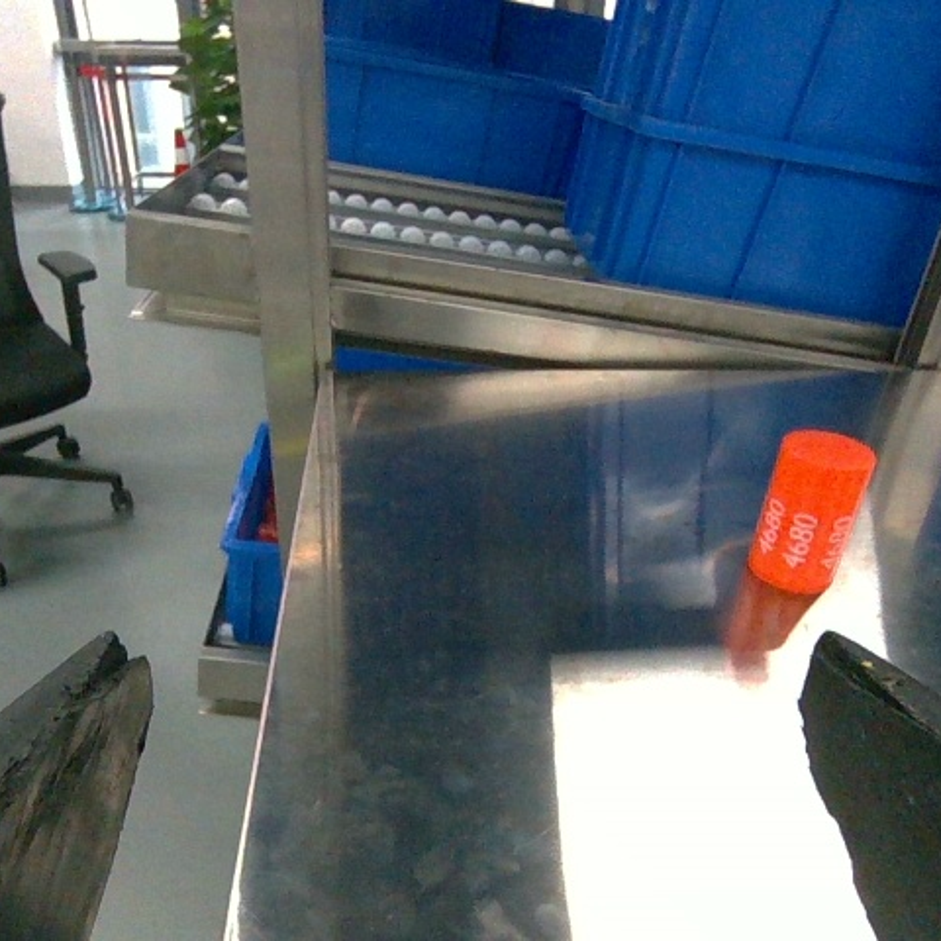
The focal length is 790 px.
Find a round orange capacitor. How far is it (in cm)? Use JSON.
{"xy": [824, 469], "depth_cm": 41.3}
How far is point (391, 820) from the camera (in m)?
0.314
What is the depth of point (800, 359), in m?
0.764
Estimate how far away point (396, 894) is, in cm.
28.6
